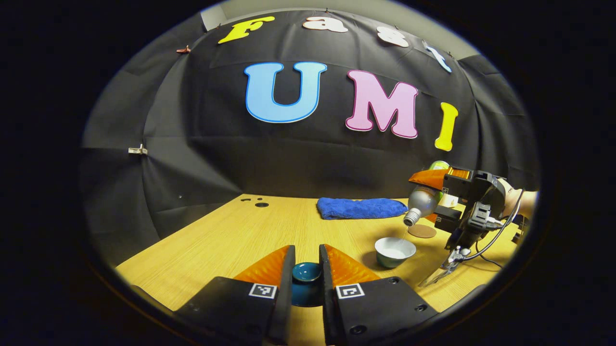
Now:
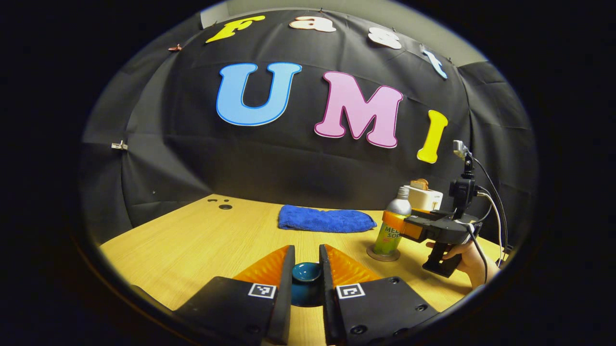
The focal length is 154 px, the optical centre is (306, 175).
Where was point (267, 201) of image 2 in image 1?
[301, 196]
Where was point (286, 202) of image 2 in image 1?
[320, 195]
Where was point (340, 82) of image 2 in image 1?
[364, 79]
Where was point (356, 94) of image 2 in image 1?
[379, 90]
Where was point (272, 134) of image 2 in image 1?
[305, 130]
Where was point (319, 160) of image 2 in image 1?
[351, 153]
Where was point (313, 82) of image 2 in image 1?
[339, 80]
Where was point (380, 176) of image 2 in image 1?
[405, 166]
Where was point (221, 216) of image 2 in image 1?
[262, 213]
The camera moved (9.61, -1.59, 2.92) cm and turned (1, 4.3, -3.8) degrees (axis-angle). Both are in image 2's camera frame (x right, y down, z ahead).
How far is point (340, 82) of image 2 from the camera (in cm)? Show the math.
In image 1: (364, 79)
Lens distortion: too large to triangulate
Depth by eye ≈ 50.3 cm
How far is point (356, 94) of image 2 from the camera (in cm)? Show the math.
In image 1: (379, 90)
Lens distortion: too large to triangulate
Depth by eye ≈ 52.0 cm
